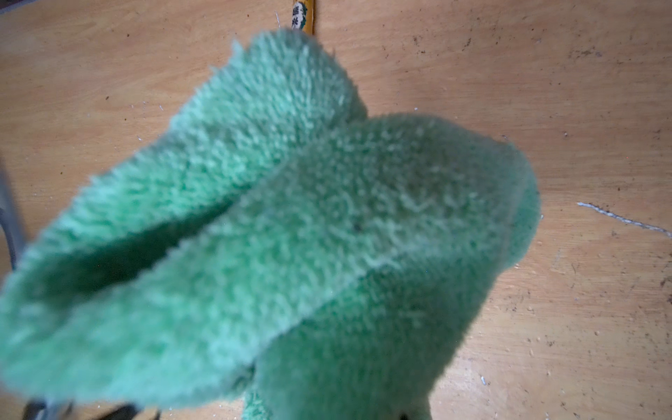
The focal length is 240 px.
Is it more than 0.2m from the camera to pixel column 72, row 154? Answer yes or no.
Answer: Yes.
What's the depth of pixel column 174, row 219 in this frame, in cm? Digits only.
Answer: 5.2
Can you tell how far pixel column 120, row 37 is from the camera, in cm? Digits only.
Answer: 35.2
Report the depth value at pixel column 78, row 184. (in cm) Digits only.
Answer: 35.6
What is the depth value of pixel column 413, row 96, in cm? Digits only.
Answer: 22.6
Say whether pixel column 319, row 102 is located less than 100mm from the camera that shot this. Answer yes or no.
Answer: Yes.
